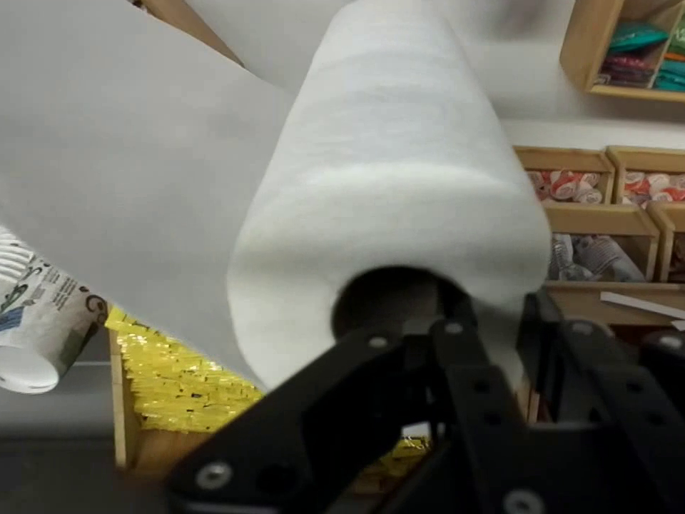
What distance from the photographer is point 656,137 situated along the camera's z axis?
0.632 meters

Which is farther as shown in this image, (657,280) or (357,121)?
(657,280)

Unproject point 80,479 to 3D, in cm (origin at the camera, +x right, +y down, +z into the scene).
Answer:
(-35.0, 30.0, 74.0)

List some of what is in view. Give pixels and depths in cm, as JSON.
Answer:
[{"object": "roll", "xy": [387, 136], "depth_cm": 13.9}]

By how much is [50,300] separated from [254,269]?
36.5 centimetres

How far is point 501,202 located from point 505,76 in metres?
0.531

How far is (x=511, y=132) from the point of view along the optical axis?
0.649 meters

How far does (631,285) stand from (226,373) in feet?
1.138

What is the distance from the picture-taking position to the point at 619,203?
60.5 cm

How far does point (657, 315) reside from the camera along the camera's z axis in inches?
15.78

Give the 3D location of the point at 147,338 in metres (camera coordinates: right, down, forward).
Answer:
(-0.146, 0.061, 0.410)

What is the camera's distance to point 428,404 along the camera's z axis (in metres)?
0.122

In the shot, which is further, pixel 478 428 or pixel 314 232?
pixel 314 232

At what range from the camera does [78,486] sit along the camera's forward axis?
733mm

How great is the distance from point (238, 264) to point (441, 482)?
0.086 meters

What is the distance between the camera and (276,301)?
152mm

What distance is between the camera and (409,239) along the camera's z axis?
139 millimetres

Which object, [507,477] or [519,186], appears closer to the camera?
[507,477]
